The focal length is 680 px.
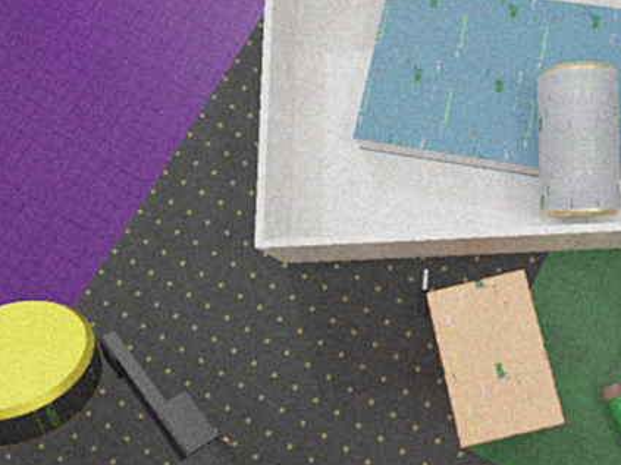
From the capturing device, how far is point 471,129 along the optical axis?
58.0 centimetres

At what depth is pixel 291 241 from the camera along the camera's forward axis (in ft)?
1.833

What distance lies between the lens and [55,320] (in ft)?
1.502

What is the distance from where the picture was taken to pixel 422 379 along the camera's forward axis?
0.582 meters

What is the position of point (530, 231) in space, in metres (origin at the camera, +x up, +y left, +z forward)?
(0.001, -0.170, 0.506)

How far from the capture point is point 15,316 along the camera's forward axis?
1.512 ft

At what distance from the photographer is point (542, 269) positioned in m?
0.569

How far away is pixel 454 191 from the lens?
0.603 meters

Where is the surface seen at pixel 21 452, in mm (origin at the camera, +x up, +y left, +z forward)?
(-193, 247, 670)

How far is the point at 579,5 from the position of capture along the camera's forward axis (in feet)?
1.890

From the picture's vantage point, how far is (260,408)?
2.024 feet

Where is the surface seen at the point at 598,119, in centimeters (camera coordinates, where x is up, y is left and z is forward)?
(8.9, -22.4, 49.9)
